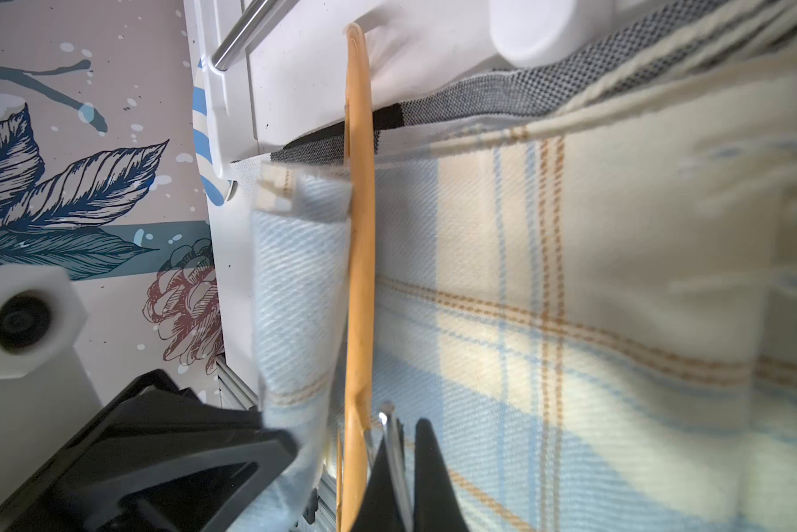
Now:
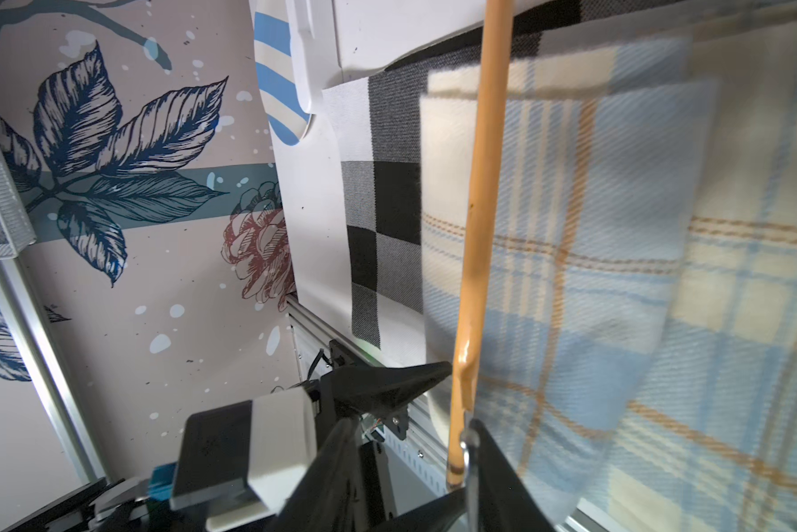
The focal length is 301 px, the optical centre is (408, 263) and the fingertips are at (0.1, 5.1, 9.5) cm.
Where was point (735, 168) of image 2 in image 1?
[480, 257]
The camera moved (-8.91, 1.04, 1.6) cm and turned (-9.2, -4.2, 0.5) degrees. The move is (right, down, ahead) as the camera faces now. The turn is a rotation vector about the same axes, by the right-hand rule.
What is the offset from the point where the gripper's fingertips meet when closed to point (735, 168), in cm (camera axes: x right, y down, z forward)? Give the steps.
In image 1: (480, 257)
Lens distortion: small
Corrected for the turn = (480, 257) rotated by (9.2, 4.2, -0.5) degrees = (505, 207)
Shift in x = 505 - 735 = -230 px
Pixels from centre = 505 - 408 = 97 px
Depth = (focal length * move right - pixels from centre * move ahead) / shift = (301 * (-8.91) - 97 * 1.6) / (-230) = (-2681.91 - 155.2) / (-230) = -2837.11 / (-230) = 12.3 cm
Right of the camera ~ 13.4 cm
Down from the camera ~ -3.6 cm
From the fingertips = (right, down, depth) - fingertips = (13.4, -3.6, 12.3) - (0.1, 5.1, 9.5) = (13.3, -8.7, 2.8) cm
Would the fingertips close on that exact spot? no
